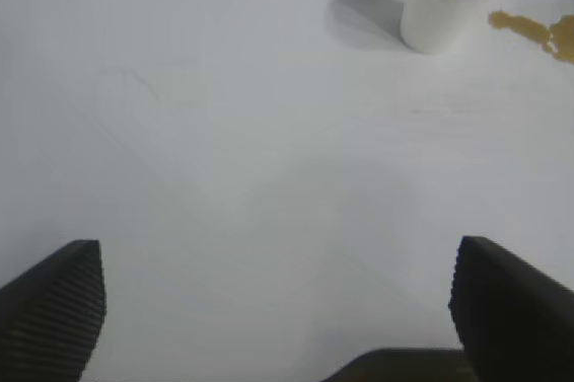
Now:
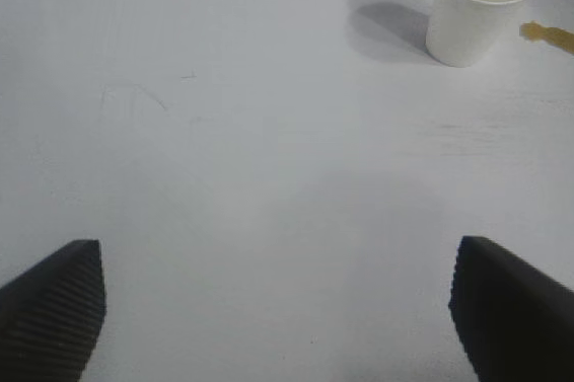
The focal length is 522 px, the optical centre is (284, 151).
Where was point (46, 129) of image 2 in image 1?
[39, 113]
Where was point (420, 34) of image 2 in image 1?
[395, 22]
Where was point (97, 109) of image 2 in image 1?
[88, 95]
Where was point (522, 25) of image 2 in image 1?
[490, 14]
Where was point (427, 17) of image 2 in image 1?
[402, 5]
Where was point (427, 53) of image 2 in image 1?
[401, 40]
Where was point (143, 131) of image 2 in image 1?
[132, 115]
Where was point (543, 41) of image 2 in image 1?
[508, 29]
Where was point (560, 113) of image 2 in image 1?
[521, 99]
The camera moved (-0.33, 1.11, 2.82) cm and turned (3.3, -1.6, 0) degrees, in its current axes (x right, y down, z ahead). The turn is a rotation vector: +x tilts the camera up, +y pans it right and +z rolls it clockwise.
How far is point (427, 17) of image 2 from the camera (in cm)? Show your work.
Same point in image 1: (402, 5)
Lens distortion: small
With the camera's turn undone = (402, 5) rotated by (-3.3, 1.6, 0) degrees = (416, 36)
Disparity in y = 36 − 17 = 19 px
Pixels from centre = 36 − 151 = -115 px
Depth = (focal length × move down − pixels from centre × move ahead) ÷ disparity = (522 × 1.11 − (-115) × 2.82) ÷ 19 = (579.42 − (-324.3)) ÷ 19 = 903.72 ÷ 19 = 47.6 cm
